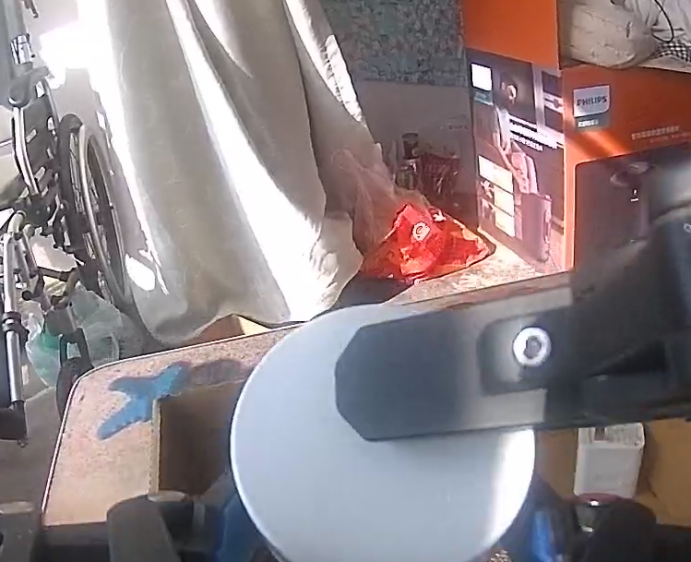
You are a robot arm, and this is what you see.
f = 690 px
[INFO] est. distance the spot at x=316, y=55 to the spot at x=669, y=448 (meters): 1.17
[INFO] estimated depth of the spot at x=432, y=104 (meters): 2.09
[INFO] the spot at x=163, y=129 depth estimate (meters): 1.32
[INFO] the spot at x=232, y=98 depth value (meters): 1.29
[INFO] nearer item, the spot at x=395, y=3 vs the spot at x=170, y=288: spot at x=170, y=288
